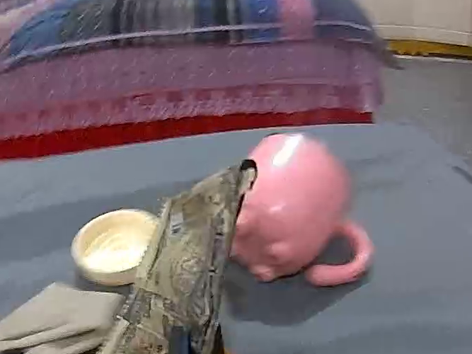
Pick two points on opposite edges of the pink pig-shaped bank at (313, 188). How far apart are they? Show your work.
Actual size ≈ 8.3 cm
Opposite edges: (298, 274), (322, 142)
Size in pixels = √((322 - 298)² + (274 - 142)²) = 134 px
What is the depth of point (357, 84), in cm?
102.0
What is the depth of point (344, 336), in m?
0.228
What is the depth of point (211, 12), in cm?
101.5
